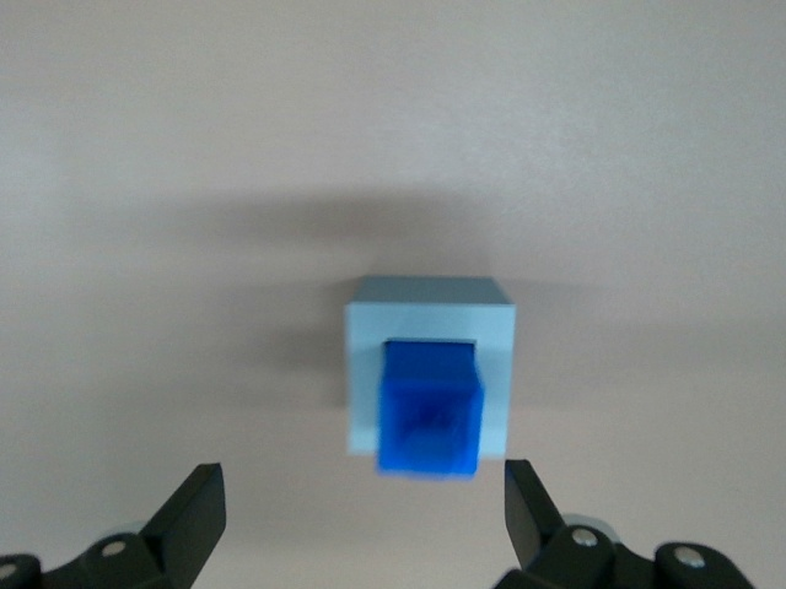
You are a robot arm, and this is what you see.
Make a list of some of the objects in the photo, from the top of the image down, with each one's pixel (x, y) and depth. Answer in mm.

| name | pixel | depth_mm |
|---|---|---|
| light blue block | [475, 311] | 255 |
| blue block | [431, 392] | 210 |

